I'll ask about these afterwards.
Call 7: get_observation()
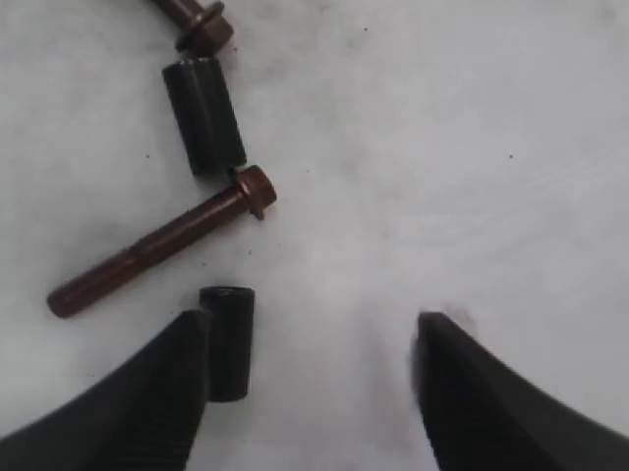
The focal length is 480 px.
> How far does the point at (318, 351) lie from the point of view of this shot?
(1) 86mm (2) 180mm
2
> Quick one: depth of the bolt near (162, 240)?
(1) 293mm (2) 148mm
2
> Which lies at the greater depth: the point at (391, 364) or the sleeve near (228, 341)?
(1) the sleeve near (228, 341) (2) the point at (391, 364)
2
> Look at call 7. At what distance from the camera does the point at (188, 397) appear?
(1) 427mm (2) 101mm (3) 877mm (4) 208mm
2
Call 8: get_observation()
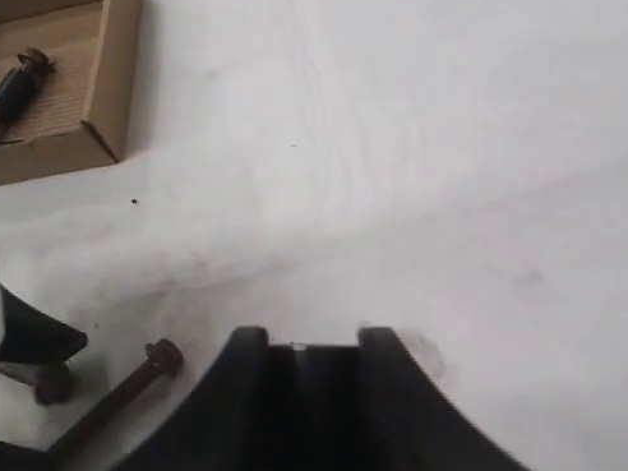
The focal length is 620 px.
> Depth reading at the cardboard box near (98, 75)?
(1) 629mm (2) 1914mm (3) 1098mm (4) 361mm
4
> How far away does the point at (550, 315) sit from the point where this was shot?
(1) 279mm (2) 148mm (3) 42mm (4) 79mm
1
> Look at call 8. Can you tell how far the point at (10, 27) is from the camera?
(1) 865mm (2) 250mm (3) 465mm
3
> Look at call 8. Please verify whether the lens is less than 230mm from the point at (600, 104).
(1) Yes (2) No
2
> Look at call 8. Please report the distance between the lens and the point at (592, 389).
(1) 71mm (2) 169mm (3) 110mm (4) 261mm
4
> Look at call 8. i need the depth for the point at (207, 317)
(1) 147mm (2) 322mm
2
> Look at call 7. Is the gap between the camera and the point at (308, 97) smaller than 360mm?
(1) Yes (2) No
1
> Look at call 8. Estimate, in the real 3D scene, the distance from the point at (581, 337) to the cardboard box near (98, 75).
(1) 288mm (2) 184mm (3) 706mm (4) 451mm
1
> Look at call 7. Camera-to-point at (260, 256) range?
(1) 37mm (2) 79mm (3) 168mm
3
